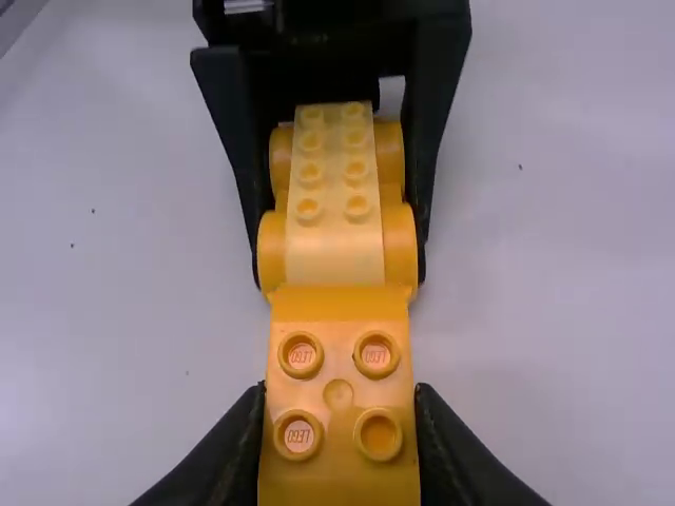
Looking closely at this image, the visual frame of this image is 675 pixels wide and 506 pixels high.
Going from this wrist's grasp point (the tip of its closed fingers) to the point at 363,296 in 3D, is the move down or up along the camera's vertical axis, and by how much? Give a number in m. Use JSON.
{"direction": "up", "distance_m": 0.025}

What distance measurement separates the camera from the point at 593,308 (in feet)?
0.502

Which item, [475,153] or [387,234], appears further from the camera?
[475,153]

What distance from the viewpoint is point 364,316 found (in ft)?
0.309

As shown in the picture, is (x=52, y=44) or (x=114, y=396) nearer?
(x=114, y=396)

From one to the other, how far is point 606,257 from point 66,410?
0.701ft

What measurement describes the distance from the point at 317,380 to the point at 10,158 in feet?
0.799

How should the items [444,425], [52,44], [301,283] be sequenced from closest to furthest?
[444,425] < [301,283] < [52,44]

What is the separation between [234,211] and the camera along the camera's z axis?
0.194 metres

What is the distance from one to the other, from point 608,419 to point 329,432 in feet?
0.336

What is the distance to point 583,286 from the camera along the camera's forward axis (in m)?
0.158

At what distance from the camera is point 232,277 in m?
0.173

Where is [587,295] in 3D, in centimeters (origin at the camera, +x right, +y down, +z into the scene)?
(9.5, 1.4, 15.6)

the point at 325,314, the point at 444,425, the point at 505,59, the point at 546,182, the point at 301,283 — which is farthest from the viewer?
the point at 505,59

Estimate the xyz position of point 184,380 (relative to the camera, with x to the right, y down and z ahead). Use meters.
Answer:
(-0.057, 0.045, 0.151)

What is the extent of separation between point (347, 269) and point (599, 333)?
0.311 ft

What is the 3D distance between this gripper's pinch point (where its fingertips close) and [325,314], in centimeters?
2.2

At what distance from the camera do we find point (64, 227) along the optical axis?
19.7cm

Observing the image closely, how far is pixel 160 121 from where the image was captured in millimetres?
237

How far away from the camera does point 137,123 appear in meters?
0.237

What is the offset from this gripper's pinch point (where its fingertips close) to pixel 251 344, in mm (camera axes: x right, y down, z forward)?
(-34, -2, 62)

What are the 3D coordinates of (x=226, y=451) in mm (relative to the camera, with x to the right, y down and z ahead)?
(-18, 31, 65)

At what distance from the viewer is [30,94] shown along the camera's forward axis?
0.264 metres

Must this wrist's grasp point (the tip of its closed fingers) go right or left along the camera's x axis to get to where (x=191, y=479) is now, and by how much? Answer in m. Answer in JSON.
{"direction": "left", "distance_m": 0.021}

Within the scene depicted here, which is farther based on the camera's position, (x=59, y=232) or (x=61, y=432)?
(x=59, y=232)

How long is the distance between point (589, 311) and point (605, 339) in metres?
0.012

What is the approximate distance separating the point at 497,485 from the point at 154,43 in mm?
331
